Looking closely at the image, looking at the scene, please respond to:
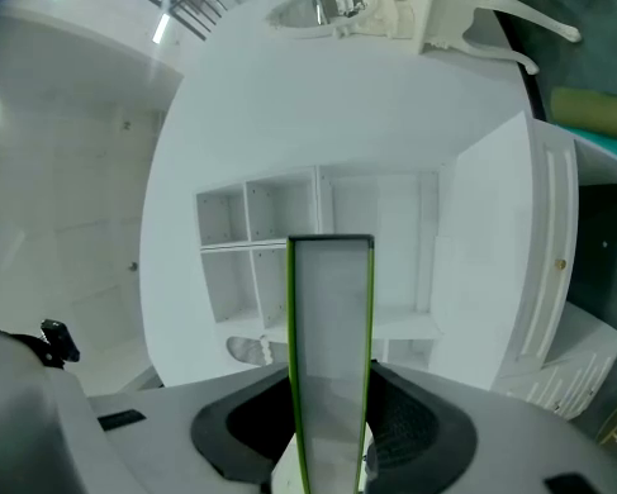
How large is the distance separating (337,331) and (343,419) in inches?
2.12

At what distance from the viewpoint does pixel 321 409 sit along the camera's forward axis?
0.273ft

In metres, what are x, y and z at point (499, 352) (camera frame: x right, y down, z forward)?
(0.441, 0.246, 0.274)

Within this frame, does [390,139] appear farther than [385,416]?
Yes

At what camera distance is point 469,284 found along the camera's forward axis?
460mm

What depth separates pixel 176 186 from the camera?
3.971 feet

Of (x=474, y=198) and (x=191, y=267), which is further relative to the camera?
(x=191, y=267)

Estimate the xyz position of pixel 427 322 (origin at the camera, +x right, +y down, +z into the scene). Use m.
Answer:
(0.537, 0.343, 0.725)

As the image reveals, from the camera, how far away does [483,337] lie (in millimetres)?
353

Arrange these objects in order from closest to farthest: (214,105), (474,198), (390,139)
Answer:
(474,198)
(390,139)
(214,105)

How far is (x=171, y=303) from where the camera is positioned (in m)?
1.442

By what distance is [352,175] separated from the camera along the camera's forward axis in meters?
0.842

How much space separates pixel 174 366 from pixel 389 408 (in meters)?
2.559

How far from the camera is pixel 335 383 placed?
3.28 inches

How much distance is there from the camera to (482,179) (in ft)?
1.258

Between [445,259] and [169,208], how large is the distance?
5.654ft

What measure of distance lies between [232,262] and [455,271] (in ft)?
3.711

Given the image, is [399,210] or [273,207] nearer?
[399,210]

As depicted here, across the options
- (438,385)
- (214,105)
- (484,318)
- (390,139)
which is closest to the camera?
(438,385)

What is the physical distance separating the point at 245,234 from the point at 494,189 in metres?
1.112

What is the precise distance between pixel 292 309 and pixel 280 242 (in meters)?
0.687

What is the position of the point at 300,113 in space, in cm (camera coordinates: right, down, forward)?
(-4.9, -60.3, 78.1)

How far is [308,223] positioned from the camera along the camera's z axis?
96.2 centimetres
